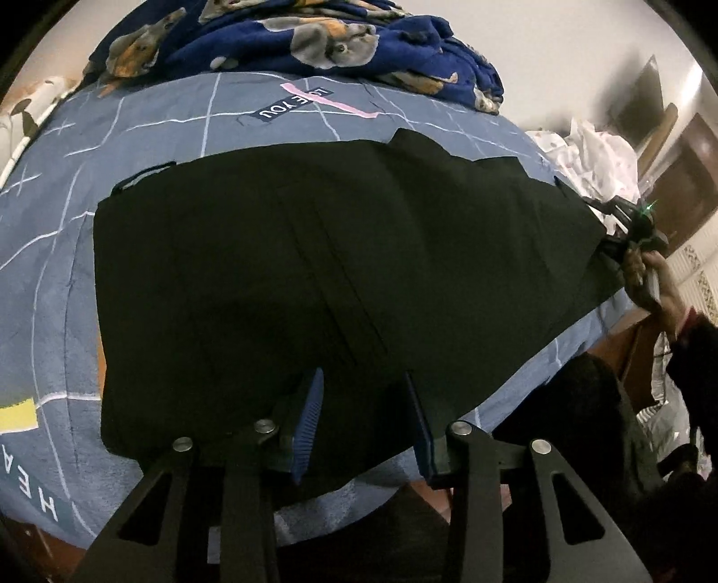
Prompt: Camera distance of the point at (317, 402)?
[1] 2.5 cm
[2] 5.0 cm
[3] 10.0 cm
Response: [3] 10.0 cm

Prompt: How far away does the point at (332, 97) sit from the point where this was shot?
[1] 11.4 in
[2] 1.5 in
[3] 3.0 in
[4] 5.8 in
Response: [1] 11.4 in

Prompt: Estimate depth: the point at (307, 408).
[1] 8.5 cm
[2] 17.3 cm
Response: [1] 8.5 cm

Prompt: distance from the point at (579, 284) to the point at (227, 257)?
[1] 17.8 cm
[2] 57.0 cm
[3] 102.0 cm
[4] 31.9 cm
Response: [4] 31.9 cm

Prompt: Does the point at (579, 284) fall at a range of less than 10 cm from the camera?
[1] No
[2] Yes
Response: [1] No

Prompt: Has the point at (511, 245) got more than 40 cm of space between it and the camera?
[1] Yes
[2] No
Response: [2] No

